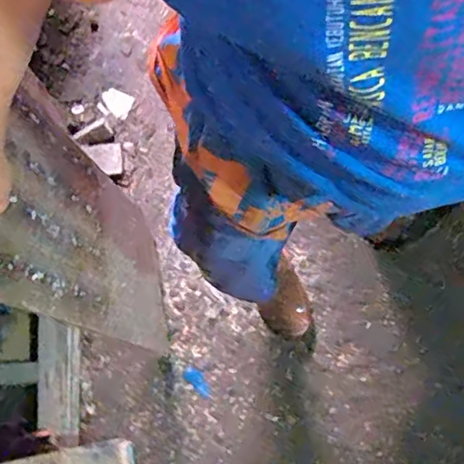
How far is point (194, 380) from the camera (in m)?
1.294
